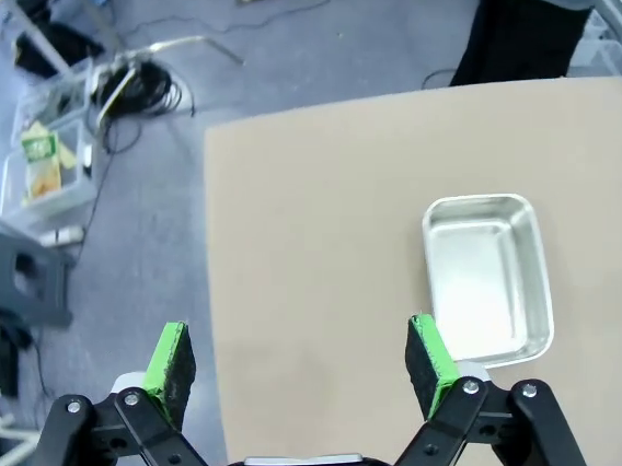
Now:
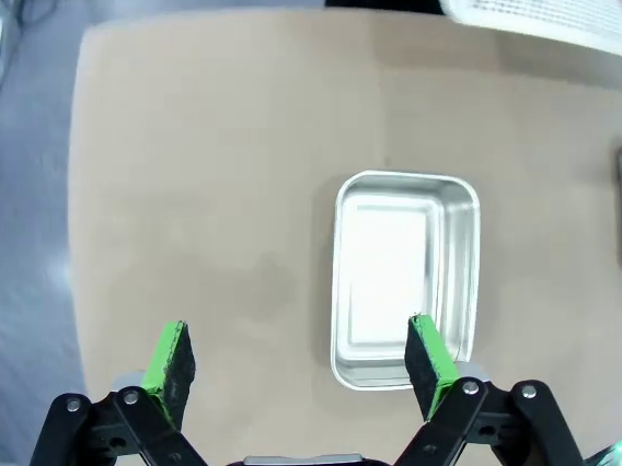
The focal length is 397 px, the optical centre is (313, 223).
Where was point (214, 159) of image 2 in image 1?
[324, 213]
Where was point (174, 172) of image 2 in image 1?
[294, 226]
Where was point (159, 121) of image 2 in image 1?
[277, 191]
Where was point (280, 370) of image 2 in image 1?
[396, 377]
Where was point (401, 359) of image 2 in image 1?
[497, 354]
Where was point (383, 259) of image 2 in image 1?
[469, 273]
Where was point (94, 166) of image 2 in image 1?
[227, 228]
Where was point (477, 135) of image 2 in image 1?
[523, 166]
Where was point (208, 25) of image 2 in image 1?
[304, 118]
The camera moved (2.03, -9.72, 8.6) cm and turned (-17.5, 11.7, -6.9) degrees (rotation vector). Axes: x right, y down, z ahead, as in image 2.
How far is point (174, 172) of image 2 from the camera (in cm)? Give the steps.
In image 1: (294, 226)
Lens distortion: too large to triangulate
Depth by eye ≈ 35.2 cm
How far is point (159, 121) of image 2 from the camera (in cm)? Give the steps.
In image 1: (277, 191)
Lens distortion: too large to triangulate
Depth by eye ≈ 35.2 cm
